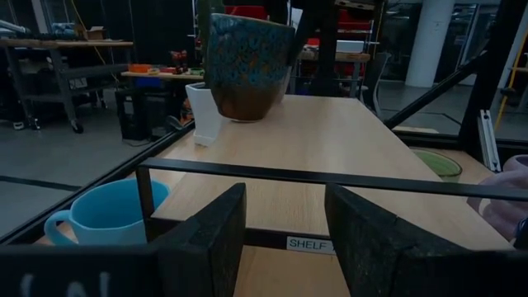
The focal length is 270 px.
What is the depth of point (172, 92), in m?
3.091
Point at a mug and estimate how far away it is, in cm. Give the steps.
Location: (247, 67)
Edge pixels: (239, 119), (253, 19)
Span in the image = √((253 − 239)² + (119 − 19)²) = 101 px
Actual span ≈ 11.3 cm
Distance = focal length × actual span / span in the image = 270 × 11.3 / 101 = 30.2 cm
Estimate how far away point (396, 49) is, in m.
4.868
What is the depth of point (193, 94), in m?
0.617
